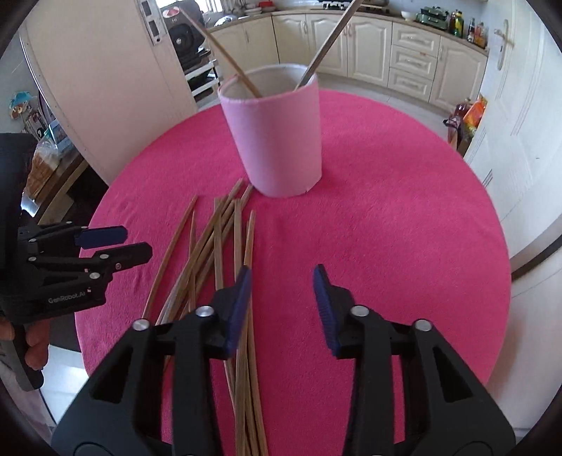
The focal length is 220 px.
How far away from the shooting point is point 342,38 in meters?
1.381

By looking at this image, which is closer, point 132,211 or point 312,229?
point 312,229

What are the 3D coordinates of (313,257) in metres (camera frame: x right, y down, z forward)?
(0.026, 0.035, 0.177)

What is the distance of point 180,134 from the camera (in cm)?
32.3

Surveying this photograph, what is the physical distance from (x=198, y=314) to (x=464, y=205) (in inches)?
10.34

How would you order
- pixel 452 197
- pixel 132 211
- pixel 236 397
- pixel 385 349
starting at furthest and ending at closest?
pixel 132 211 → pixel 452 197 → pixel 236 397 → pixel 385 349

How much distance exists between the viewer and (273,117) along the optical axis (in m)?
0.140

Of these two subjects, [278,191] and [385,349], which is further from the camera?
[278,191]

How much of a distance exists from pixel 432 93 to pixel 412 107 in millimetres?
252

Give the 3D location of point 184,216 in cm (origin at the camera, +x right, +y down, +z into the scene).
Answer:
(-10.4, 0.1, 21.6)

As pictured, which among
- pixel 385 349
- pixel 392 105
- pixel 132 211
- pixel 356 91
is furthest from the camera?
pixel 356 91

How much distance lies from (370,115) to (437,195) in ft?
0.519

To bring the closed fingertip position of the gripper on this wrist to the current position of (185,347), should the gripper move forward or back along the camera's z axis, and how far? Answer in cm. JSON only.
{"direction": "back", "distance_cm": 7.1}

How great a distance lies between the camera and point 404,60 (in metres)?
1.227

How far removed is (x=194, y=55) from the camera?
2.198 ft

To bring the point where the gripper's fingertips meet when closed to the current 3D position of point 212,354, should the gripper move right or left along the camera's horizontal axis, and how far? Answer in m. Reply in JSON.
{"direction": "left", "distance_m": 0.027}

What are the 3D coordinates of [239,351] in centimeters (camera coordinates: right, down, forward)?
(-3.2, 10.2, 13.6)

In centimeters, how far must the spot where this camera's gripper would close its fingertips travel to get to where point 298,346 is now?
6.2

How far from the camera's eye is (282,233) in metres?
0.193

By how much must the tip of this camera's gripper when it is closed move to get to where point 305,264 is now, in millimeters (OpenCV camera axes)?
(18, 3, 45)

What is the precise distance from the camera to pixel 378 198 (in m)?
0.199

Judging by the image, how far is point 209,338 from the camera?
0.068 metres

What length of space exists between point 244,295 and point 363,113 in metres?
0.301

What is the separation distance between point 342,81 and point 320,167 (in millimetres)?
2089

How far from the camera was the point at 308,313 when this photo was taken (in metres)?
0.152

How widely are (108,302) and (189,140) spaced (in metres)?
0.261

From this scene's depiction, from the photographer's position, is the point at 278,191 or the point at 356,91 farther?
the point at 356,91
